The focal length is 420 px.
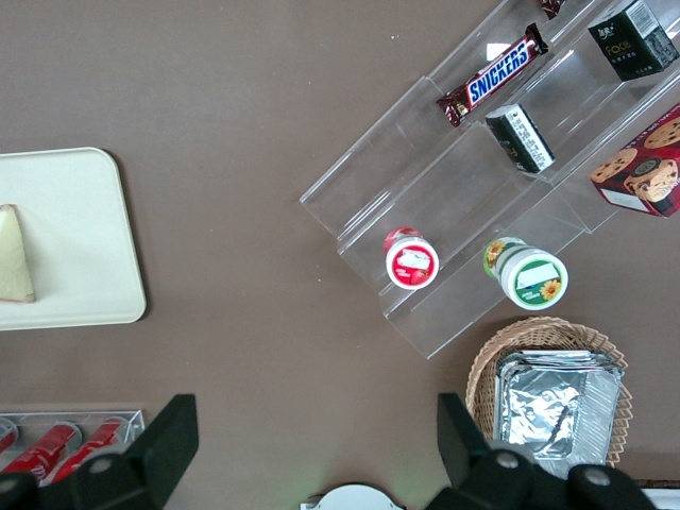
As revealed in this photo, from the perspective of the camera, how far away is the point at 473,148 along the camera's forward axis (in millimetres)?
569

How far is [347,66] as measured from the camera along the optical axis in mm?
542

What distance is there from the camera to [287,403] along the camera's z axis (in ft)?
2.23

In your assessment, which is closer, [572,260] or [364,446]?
[572,260]

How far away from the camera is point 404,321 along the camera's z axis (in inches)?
23.95

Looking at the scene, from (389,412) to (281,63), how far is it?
1.775 feet

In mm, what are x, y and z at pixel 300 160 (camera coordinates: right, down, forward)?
(-63, -125, 577)

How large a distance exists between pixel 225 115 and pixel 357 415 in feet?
1.63

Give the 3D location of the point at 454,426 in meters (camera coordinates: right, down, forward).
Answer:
(0.030, 0.049, 0.118)

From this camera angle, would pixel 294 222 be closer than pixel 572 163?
No

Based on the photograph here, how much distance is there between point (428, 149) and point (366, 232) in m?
0.14

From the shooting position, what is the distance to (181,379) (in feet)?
2.21

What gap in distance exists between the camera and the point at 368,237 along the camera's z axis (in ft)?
1.91

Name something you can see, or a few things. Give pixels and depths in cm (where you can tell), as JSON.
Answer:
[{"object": "sandwich", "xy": [12, 256]}, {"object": "tray", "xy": [74, 234], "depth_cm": 61.3}]

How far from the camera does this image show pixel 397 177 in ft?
1.90

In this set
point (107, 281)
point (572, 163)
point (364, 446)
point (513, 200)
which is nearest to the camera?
point (572, 163)

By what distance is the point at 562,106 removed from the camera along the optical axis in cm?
55.1

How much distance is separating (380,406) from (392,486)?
159mm
